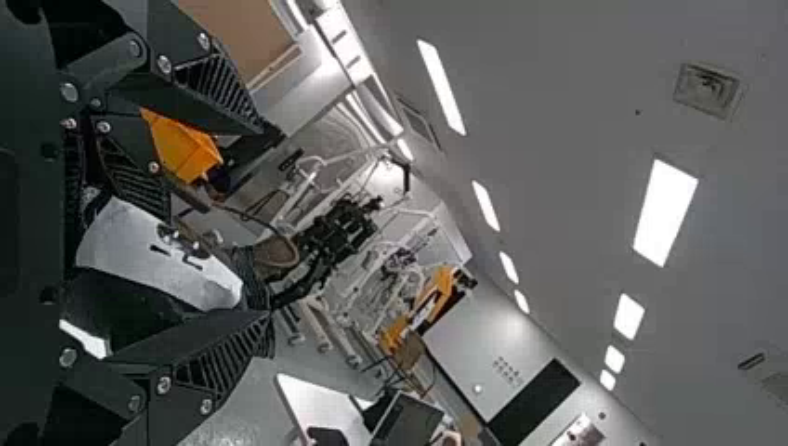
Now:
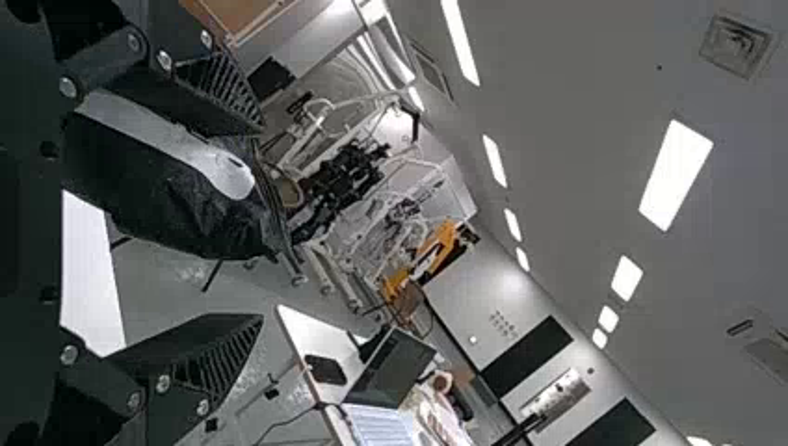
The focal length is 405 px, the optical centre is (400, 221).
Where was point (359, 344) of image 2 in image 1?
[363, 409]
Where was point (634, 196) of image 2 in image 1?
[626, 234]
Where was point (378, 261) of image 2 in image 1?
[376, 313]
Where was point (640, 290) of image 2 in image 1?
[643, 329]
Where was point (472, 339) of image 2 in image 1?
[477, 388]
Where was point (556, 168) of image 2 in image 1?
[547, 210]
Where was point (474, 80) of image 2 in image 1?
[461, 130]
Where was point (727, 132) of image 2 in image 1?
[712, 170]
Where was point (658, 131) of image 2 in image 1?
[643, 171]
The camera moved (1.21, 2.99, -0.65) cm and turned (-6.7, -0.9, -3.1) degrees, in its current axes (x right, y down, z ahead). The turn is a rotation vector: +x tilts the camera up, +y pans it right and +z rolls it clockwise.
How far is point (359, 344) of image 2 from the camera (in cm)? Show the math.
Same point in image 1: (363, 409)
Lens distortion: small
Corrected for the turn = (363, 409) rotated by (6.7, 0.9, 3.1) degrees = (363, 352)
Parallax in y = 352 − 344 = 8 px, too small to triangulate
Depth by eye ≈ 146.1 cm
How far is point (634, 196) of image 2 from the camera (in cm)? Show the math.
Same point in image 1: (626, 234)
Lens distortion: small
Corrected for the turn = (626, 234) rotated by (6.7, 0.9, 3.1) degrees = (635, 199)
Parallax in y = 199 − 196 = 3 px, too small to triangulate
Depth by eye ≈ 342.7 cm
